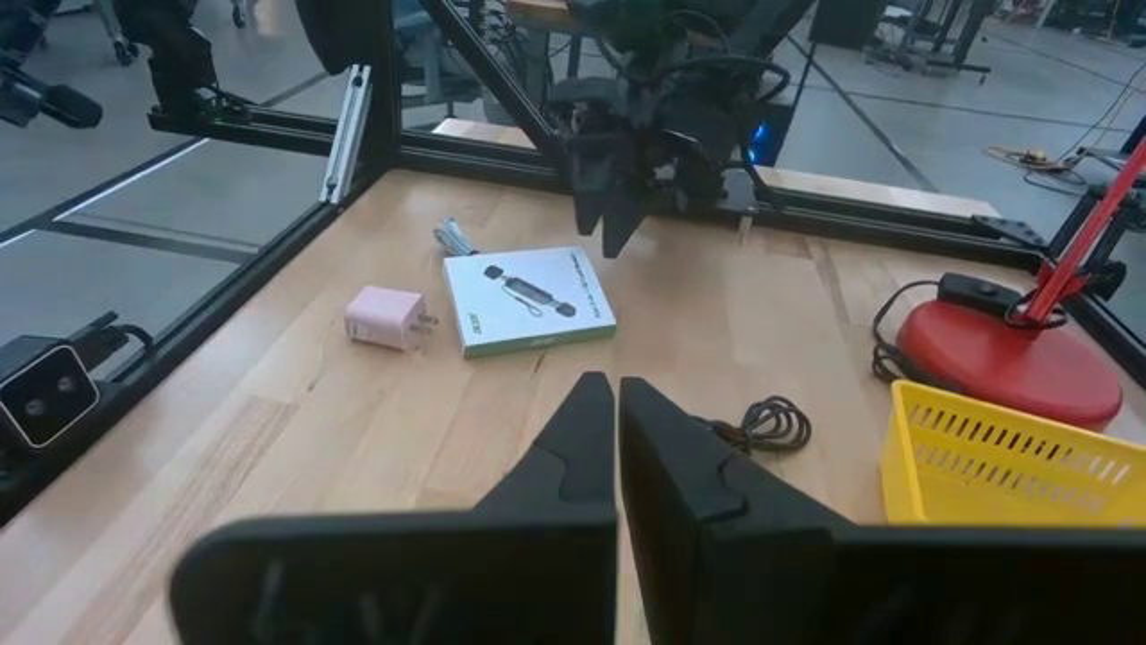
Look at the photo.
object width the pink block at (384, 310) ... 48 mm
